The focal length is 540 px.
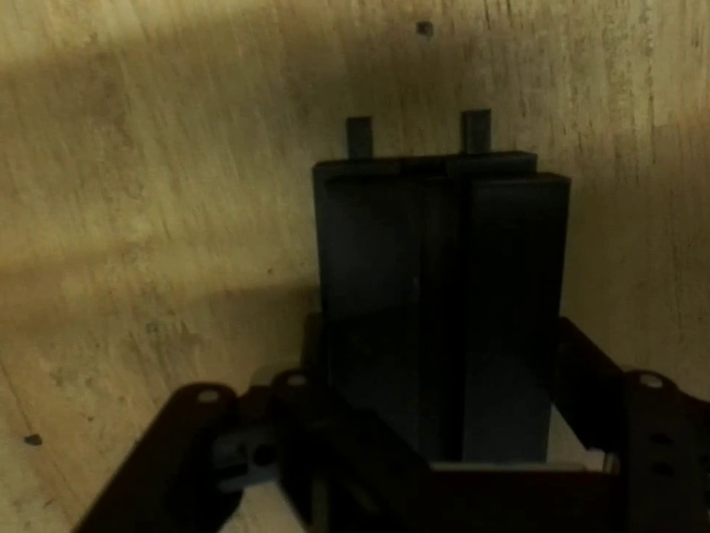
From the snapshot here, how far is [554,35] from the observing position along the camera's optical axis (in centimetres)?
15.8

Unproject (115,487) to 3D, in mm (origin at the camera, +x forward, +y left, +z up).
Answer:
(86, 38, -36)

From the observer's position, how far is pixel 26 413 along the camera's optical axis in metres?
0.20

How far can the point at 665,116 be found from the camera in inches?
6.46

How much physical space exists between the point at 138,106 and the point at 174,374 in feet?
0.30

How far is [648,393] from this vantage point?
11.9cm

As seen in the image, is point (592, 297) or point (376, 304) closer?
point (376, 304)

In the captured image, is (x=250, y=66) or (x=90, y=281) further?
(x=90, y=281)

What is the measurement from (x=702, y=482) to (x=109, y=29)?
0.18m

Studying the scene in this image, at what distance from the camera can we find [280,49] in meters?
0.16

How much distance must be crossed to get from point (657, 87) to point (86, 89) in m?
0.17

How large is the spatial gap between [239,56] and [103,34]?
0.04 m

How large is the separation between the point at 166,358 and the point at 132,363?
1.3cm

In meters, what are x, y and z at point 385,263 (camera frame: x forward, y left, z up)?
(0.156, -0.009, 0.001)

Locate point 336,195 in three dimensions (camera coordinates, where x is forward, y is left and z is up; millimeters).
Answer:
(152, 5, 20)

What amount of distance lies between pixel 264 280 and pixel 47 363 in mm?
86

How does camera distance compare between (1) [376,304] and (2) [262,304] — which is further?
(2) [262,304]

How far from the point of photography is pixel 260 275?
0.591 ft

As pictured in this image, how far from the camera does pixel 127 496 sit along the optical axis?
0.276 ft

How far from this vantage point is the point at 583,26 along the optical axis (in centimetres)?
15.7

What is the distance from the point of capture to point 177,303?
0.18 meters
